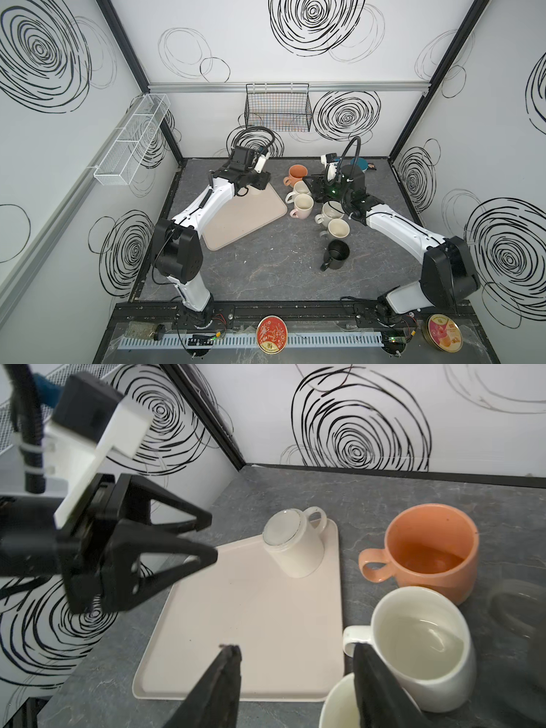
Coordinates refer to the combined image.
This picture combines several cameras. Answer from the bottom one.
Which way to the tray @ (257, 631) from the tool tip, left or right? Left
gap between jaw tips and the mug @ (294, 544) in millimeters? 273 millimeters
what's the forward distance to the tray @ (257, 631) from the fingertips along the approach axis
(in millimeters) 212 millimeters
